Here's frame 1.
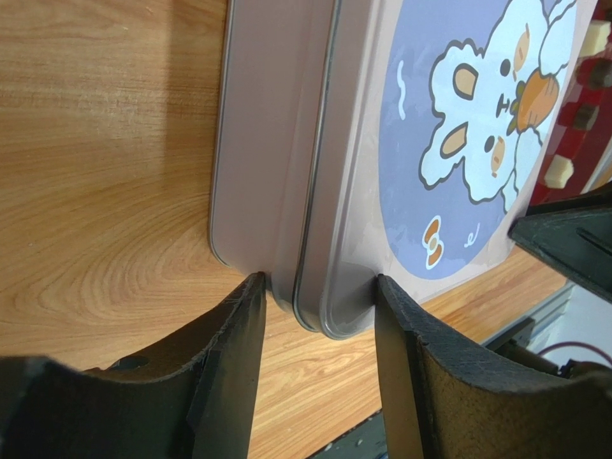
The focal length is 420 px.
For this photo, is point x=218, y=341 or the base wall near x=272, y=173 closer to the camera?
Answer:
point x=218, y=341
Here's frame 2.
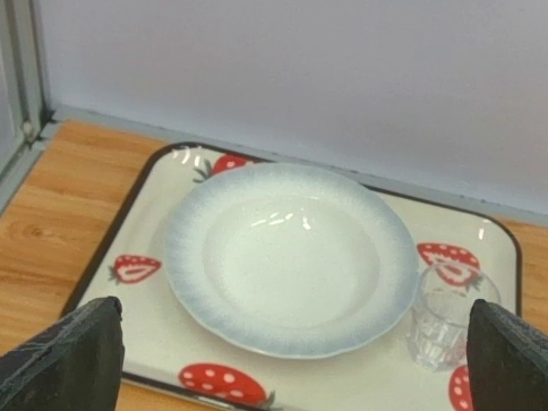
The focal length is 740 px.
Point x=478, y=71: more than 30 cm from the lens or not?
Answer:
Yes.
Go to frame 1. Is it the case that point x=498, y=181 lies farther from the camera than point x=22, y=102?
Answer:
Yes.
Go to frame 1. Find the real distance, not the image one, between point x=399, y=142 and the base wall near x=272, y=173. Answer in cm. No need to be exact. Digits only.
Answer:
4
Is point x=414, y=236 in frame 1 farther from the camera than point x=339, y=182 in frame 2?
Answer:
No.
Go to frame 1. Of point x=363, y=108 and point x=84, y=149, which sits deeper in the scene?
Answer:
point x=84, y=149
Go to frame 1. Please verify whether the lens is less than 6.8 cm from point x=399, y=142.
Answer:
No.
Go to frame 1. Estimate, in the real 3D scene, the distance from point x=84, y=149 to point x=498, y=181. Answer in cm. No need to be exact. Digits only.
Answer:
18
